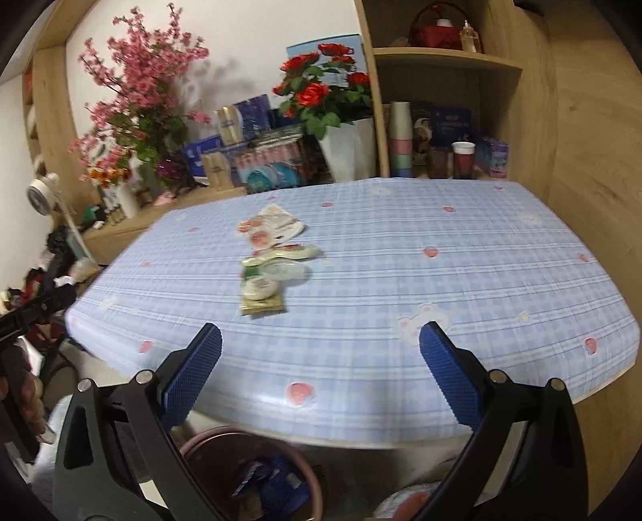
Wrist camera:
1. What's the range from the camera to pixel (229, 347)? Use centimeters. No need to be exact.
27cm
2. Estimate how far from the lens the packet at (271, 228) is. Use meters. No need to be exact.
0.48m
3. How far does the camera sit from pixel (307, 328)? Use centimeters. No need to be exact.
28cm
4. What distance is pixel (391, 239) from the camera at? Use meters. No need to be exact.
0.40m
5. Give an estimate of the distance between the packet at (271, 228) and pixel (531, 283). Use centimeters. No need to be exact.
47cm
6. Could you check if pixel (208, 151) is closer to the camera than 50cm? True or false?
false
